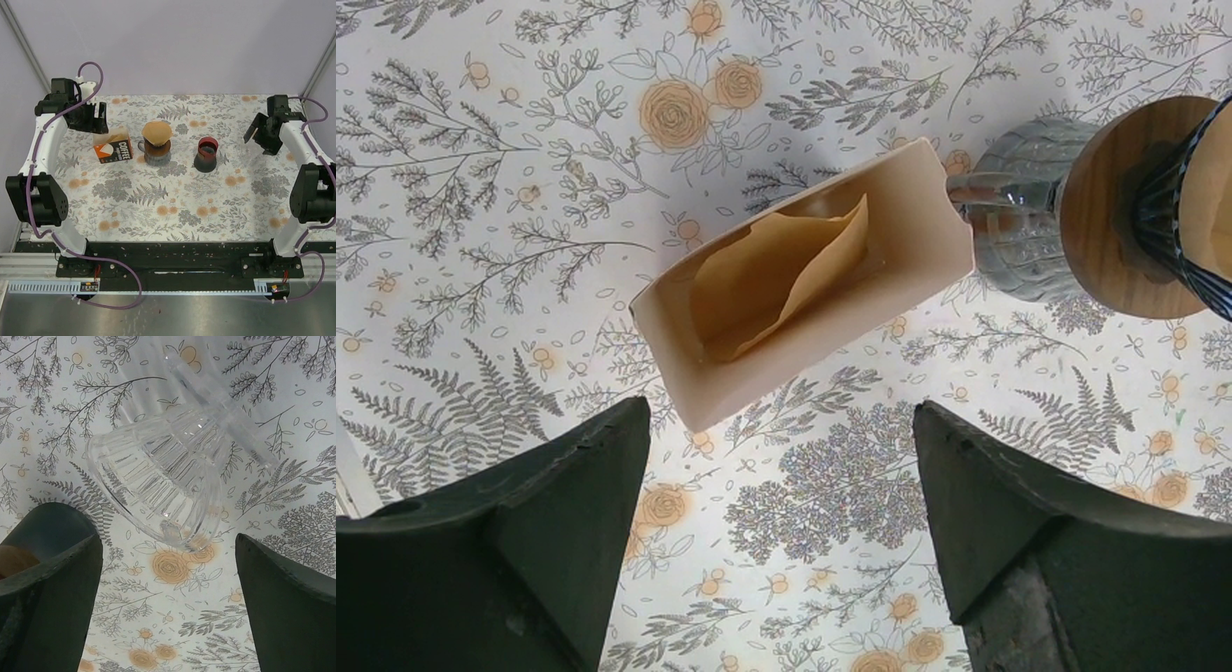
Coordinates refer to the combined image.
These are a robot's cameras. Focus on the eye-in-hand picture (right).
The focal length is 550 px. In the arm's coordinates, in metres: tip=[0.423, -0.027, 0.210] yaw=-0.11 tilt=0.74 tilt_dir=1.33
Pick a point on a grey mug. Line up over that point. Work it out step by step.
Grey mug: at (1029, 209)
Going straight down, the gripper lands at: (753, 353)
Gap right in the image ≈ 0.135 m
Gap up in the image ≈ 0.069 m
Image right, in the arm's axes = (cos(yaw), sin(yaw)) = (cos(-0.11), sin(-0.11)) = (0.994, -0.110)
Image up, in the arm's axes = (-sin(yaw), cos(yaw)) = (0.110, 0.994)
Move = gap right * image right + gap up * image up = 0.135 * (0.994, -0.110) + 0.069 * (0.110, 0.994) = (0.142, 0.054) m
New position = tip + move = (0.423, -0.027) + (0.142, 0.054) = (0.565, 0.027) m
Distance to move = sqrt(0.142^2 + 0.054^2) = 0.152 m
Lined up to begin with (within 0.02 m)? 0.152 >= 0.02, so no
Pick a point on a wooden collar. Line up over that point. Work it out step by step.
Wooden collar: at (1120, 209)
Going straight down, the gripper lands at: (753, 353)
Gap right in the image ≈ 0.163 m
Gap up in the image ≈ 0.067 m
Image right, in the arm's axes = (cos(yaw), sin(yaw)) = (cos(-0.11), sin(-0.11)) = (0.994, -0.110)
Image up, in the arm's axes = (-sin(yaw), cos(yaw)) = (0.110, 0.994)
Move = gap right * image right + gap up * image up = 0.163 * (0.994, -0.110) + 0.067 * (0.110, 0.994) = (0.169, 0.049) m
New position = tip + move = (0.423, -0.027) + (0.169, 0.049) = (0.592, 0.022) m
Distance to move = sqrt(0.169^2 + 0.049^2) = 0.176 m
Lined up to begin with (within 0.02 m)? 0.176 >= 0.02, so no
